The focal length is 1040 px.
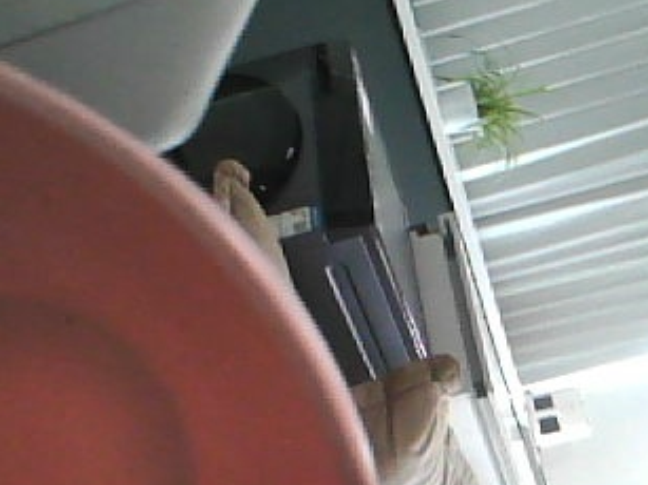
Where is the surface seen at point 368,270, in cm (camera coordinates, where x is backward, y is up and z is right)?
(-187.0, -5.2, 8.0)

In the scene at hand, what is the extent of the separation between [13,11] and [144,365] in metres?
0.896

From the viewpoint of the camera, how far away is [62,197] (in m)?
0.148

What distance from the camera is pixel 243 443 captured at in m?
0.160

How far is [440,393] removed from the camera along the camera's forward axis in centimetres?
164.4

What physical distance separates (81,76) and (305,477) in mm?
906

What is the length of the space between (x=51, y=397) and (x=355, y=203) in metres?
1.706

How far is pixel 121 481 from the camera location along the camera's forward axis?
0.568 feet

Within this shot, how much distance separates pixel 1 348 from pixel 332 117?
1910mm

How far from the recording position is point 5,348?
173 mm

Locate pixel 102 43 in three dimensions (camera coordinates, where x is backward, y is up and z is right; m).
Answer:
(-1.012, 0.189, -0.210)

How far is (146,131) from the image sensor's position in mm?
1010

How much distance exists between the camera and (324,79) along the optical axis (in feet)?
7.094

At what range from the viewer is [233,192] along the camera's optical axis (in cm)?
163.5

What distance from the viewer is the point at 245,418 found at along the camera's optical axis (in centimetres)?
15.8

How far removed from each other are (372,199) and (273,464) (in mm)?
1733

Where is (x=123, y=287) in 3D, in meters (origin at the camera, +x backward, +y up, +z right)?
(-0.160, -0.007, -0.031)

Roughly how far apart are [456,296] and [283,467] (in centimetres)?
222.7
